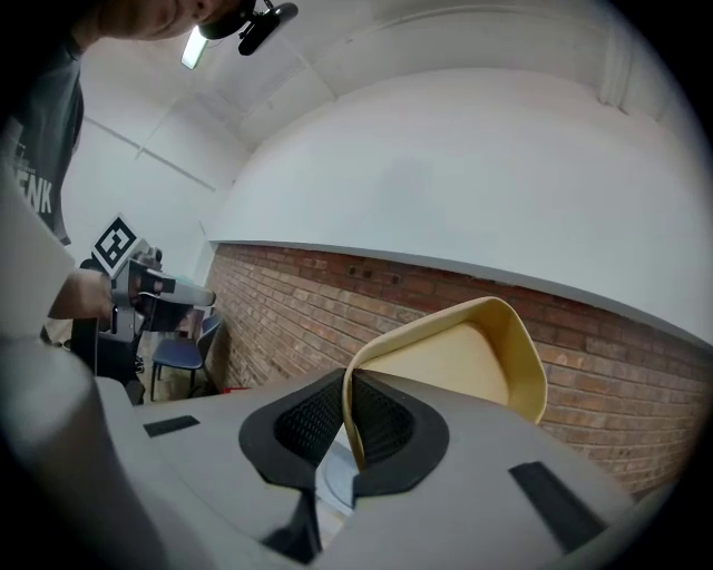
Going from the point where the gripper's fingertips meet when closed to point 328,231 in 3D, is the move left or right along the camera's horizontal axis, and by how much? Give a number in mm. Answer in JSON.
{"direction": "left", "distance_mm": 100}

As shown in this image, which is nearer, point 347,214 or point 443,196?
point 443,196

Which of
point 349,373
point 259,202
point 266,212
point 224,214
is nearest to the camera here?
point 349,373

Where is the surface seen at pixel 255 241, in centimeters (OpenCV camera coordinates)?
(-66.7, -29.3, 103.0)

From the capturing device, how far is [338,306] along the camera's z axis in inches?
28.45

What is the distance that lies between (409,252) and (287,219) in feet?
2.28

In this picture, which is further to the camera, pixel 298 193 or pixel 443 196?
pixel 298 193

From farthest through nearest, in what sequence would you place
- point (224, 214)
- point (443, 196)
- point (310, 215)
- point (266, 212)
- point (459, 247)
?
point (224, 214) → point (266, 212) → point (310, 215) → point (443, 196) → point (459, 247)

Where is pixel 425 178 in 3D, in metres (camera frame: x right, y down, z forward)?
(0.251, -0.374, 0.514)

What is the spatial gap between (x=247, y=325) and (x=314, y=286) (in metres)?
0.66

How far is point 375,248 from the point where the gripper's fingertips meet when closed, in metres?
0.47

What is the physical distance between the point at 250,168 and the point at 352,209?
228.1cm

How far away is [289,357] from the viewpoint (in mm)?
786

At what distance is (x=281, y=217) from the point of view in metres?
0.90

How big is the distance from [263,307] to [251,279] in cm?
33.0

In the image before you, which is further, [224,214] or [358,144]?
[224,214]

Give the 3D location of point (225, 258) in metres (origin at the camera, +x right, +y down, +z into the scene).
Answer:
(-1.471, -0.291, 1.648)

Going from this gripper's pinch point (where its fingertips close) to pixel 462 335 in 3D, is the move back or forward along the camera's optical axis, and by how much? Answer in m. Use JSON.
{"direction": "forward", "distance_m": 0.027}

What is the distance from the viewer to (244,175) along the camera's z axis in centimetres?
187.1

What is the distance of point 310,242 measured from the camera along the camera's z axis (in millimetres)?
705

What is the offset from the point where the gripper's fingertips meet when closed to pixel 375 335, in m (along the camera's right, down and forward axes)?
(0.088, 0.138, 0.498)

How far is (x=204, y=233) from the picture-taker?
72.87 inches

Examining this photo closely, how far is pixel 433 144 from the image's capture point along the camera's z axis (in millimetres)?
533

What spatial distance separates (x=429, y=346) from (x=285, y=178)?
4.448 ft

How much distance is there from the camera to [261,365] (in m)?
0.88

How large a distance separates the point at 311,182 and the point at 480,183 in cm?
82.3

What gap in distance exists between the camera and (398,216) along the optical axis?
1.726 ft
